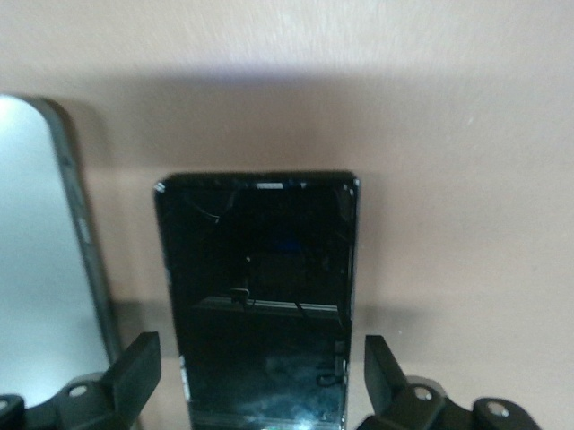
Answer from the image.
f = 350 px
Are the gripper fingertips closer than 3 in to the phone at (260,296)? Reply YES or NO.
YES.

